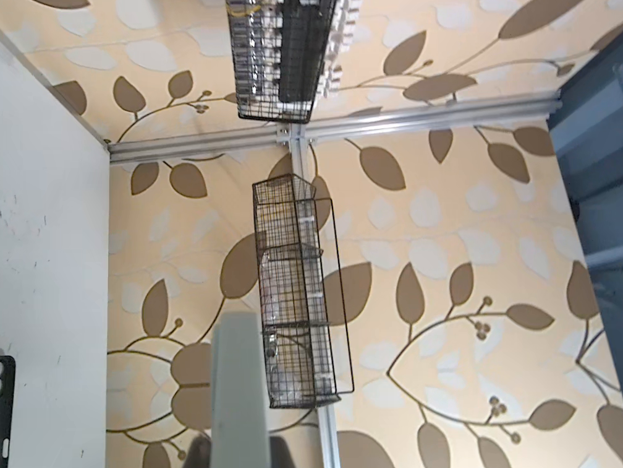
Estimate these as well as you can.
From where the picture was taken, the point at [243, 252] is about 86.3 centimetres away.
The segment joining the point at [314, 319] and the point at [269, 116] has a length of 40.0 centimetres.
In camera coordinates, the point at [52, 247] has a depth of 56.8 centimetres.
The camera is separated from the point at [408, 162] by 92.2 centimetres.
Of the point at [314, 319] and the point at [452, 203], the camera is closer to the point at [314, 319].
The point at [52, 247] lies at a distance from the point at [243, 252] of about 38.4 centimetres.
